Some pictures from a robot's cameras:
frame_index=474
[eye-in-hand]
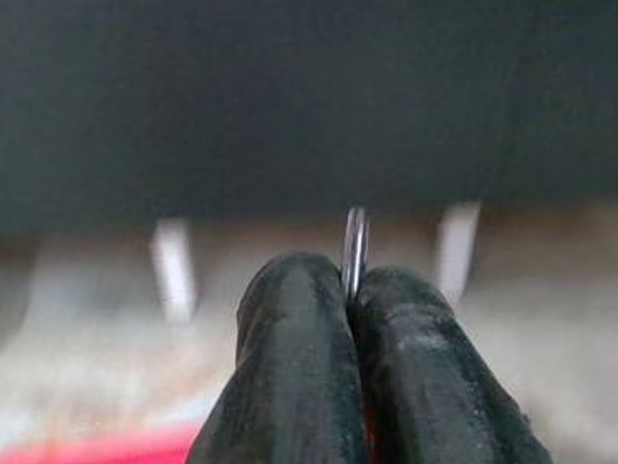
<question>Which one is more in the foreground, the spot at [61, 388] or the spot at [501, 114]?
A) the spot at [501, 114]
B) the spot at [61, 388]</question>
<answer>A) the spot at [501, 114]</answer>
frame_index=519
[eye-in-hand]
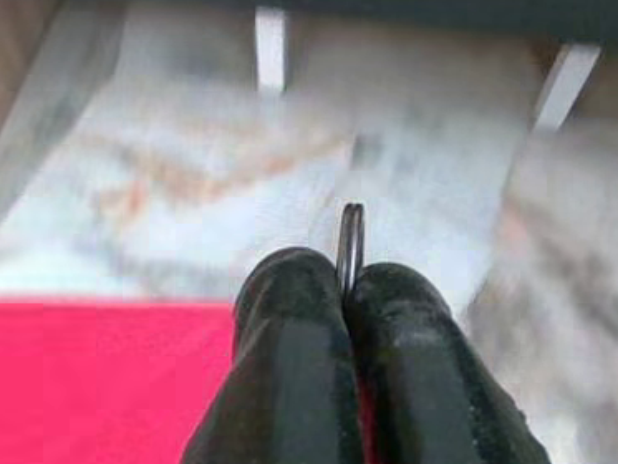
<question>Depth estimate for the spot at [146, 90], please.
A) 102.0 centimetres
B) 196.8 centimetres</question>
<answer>A) 102.0 centimetres</answer>
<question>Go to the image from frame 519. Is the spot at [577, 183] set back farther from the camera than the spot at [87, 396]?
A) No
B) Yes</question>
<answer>B) Yes</answer>
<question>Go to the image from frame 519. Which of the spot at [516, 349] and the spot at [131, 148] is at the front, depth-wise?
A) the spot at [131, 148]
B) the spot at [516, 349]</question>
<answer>B) the spot at [516, 349]</answer>
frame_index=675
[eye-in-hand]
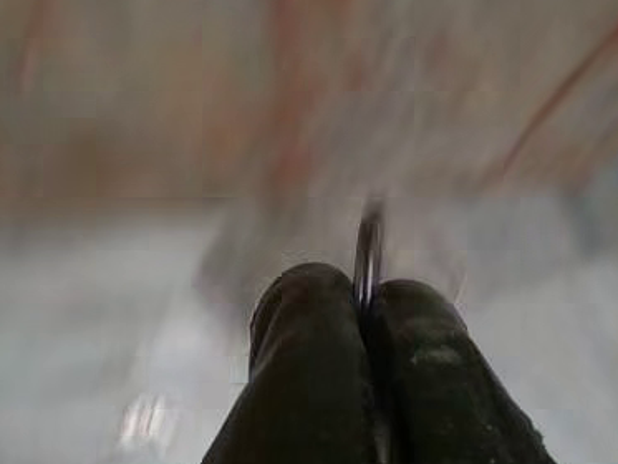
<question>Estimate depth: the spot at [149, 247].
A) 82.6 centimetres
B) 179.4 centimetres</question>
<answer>A) 82.6 centimetres</answer>
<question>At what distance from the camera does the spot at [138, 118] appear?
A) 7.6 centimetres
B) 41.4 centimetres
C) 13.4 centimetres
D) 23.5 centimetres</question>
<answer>B) 41.4 centimetres</answer>
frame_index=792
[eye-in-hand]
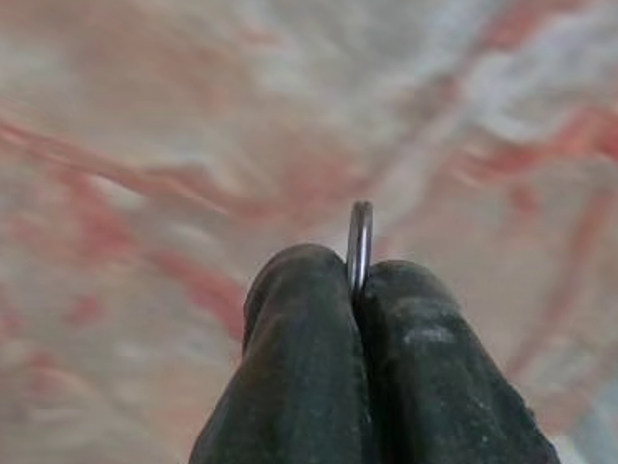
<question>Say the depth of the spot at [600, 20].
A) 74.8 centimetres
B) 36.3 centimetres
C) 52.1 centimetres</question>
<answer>B) 36.3 centimetres</answer>
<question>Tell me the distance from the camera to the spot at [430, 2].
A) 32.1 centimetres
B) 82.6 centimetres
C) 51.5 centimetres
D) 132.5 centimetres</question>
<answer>A) 32.1 centimetres</answer>
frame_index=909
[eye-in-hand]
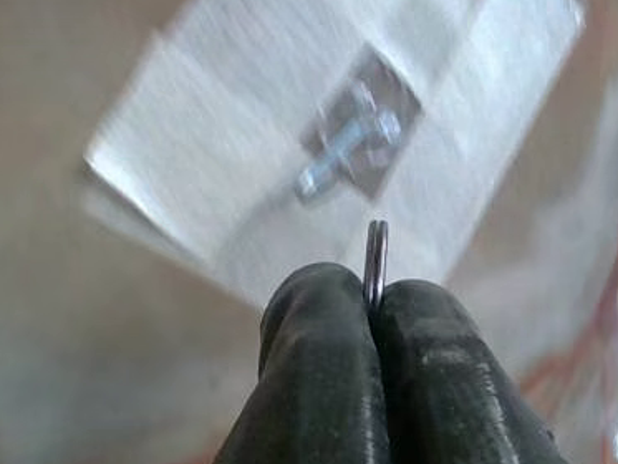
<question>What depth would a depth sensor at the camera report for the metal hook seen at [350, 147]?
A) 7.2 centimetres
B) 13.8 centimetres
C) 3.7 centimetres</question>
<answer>B) 13.8 centimetres</answer>
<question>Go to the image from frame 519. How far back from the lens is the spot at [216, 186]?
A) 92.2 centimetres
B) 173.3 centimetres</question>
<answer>A) 92.2 centimetres</answer>
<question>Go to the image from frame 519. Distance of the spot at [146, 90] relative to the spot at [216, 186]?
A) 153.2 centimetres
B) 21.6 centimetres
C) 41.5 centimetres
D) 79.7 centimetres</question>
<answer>B) 21.6 centimetres</answer>
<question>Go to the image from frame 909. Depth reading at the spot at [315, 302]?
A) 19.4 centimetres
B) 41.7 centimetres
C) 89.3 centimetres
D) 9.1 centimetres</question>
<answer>D) 9.1 centimetres</answer>
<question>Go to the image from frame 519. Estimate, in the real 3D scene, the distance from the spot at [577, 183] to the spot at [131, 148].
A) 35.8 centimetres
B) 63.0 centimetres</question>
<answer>B) 63.0 centimetres</answer>
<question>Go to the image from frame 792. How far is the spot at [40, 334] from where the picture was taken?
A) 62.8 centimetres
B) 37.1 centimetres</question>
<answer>B) 37.1 centimetres</answer>
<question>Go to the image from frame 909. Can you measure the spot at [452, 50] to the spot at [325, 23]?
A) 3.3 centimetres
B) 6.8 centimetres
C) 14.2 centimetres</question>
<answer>A) 3.3 centimetres</answer>
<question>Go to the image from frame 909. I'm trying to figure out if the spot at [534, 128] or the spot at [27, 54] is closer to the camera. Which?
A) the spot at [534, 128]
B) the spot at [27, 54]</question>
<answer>B) the spot at [27, 54]</answer>
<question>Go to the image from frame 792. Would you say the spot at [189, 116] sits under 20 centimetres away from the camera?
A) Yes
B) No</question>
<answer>B) No</answer>
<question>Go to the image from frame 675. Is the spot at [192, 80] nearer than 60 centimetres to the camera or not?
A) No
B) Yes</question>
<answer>B) Yes</answer>
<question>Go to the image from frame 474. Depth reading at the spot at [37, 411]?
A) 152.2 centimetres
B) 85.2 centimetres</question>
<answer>B) 85.2 centimetres</answer>
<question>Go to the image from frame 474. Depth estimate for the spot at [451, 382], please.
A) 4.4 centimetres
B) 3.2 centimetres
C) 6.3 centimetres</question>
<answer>C) 6.3 centimetres</answer>
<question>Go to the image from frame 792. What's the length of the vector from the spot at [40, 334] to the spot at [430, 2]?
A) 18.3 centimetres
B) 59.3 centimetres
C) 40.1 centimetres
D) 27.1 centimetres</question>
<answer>D) 27.1 centimetres</answer>
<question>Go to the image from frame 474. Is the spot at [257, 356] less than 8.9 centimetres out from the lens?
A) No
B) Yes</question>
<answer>B) Yes</answer>
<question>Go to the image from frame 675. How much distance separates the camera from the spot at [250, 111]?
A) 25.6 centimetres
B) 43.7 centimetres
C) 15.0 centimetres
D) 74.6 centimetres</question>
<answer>B) 43.7 centimetres</answer>
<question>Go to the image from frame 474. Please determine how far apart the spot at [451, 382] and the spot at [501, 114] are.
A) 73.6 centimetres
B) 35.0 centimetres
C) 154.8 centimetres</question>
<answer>A) 73.6 centimetres</answer>
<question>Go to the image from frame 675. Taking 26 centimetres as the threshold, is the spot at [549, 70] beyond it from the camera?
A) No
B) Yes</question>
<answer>B) Yes</answer>
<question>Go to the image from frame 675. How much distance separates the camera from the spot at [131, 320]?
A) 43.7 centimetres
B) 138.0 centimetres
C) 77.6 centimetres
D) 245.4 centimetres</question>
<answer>C) 77.6 centimetres</answer>
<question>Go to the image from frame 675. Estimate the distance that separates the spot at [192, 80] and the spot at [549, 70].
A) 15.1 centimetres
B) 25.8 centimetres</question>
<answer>B) 25.8 centimetres</answer>
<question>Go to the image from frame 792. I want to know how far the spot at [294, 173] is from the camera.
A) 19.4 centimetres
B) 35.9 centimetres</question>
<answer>B) 35.9 centimetres</answer>
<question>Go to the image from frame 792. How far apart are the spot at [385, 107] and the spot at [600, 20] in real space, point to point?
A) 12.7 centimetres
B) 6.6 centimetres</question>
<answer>A) 12.7 centimetres</answer>
